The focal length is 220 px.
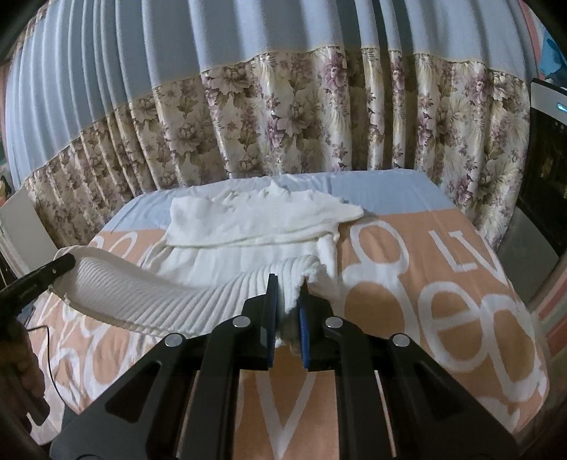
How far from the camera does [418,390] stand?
0.040 meters

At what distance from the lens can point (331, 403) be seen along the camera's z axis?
17.3cm

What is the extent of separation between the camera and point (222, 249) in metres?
0.404

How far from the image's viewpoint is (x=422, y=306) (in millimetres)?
245

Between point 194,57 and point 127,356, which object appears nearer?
point 127,356

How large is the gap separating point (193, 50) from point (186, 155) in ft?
1.504

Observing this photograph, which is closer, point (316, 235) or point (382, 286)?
point (382, 286)

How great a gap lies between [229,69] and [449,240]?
0.866m

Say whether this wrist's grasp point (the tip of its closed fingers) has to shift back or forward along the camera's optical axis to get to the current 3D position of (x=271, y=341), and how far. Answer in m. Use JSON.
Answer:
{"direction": "back", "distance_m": 0.059}

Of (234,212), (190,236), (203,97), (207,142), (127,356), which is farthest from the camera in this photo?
(207,142)

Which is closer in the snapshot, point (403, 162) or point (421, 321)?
point (421, 321)

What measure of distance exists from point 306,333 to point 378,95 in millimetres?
756

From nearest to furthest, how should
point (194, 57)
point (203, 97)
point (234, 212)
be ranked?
1. point (234, 212)
2. point (194, 57)
3. point (203, 97)

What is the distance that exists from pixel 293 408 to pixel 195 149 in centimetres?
93.1

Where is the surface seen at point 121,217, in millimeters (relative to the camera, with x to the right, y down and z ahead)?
(-568, -32, 609)

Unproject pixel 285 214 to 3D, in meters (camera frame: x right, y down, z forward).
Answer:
(0.004, -0.025, 0.471)

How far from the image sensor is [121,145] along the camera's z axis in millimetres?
776

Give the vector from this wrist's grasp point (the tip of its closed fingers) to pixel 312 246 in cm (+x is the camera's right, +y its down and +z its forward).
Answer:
(4.9, -0.1, 24.9)

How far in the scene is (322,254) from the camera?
1.172 ft

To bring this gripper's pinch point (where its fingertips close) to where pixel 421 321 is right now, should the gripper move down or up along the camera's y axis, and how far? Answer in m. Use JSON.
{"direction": "down", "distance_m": 0.089}

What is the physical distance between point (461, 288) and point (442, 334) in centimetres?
9.4

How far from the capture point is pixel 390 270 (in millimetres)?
310

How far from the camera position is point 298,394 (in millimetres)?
187

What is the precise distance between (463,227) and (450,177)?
46.4 centimetres

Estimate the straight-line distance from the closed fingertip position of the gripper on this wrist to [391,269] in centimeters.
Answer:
25.0

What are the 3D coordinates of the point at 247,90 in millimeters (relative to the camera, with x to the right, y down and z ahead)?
(-144, -531, 731)

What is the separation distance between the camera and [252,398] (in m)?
0.187
